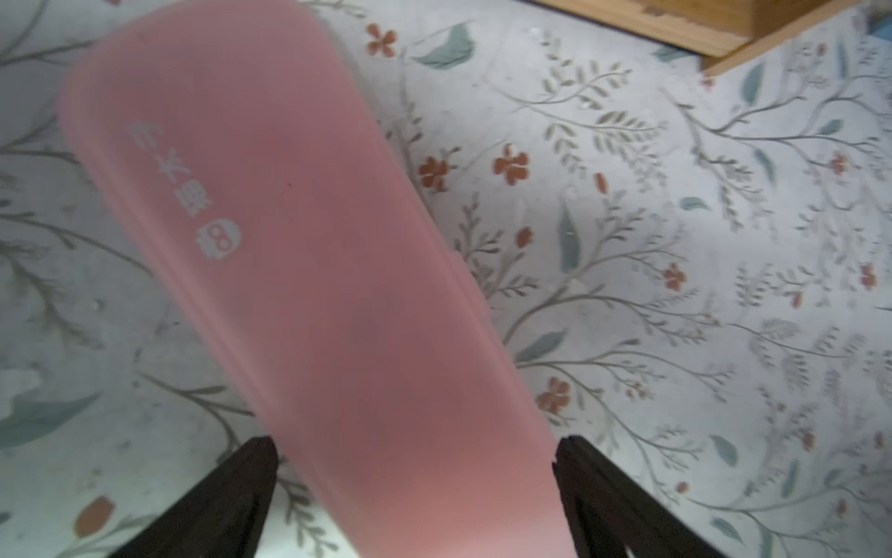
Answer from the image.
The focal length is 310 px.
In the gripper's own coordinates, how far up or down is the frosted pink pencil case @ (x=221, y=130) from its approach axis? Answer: 8.2 centimetres up
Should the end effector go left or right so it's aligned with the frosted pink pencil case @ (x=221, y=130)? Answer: left
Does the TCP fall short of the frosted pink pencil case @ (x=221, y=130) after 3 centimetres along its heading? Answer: yes
